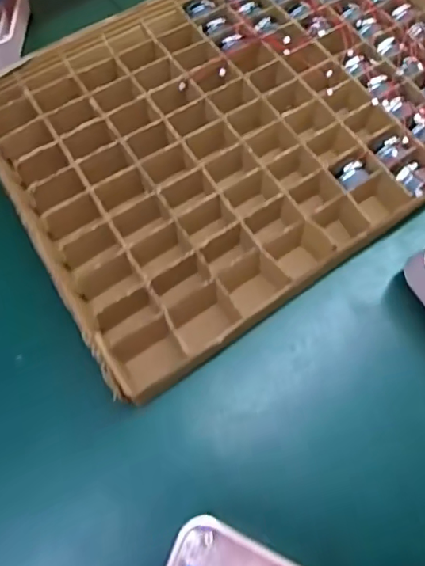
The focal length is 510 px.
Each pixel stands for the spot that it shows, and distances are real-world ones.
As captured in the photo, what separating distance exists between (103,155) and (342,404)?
25.9cm

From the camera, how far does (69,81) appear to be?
1.327 feet

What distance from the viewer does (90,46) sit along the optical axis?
0.414 m

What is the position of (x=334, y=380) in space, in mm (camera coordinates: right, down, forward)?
(90, 64, 400)

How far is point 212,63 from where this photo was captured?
0.410 meters

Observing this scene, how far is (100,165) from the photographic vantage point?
0.399 m

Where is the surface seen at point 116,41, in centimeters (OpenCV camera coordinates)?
(-8.6, -21.5, 41.6)

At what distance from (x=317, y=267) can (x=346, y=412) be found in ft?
0.354

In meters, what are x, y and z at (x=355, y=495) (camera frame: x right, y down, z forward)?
(0.099, 0.135, 0.391)

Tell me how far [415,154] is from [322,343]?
16.5 cm

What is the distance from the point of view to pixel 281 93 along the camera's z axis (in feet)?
1.331

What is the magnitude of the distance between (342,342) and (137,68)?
0.279 meters

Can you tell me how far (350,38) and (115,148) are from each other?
0.229 meters

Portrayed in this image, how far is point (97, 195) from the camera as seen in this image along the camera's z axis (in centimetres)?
37.8

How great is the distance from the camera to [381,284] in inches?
16.01

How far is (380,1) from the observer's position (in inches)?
17.08

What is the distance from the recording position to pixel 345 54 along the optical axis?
1.349ft

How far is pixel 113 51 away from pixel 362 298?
0.294 metres
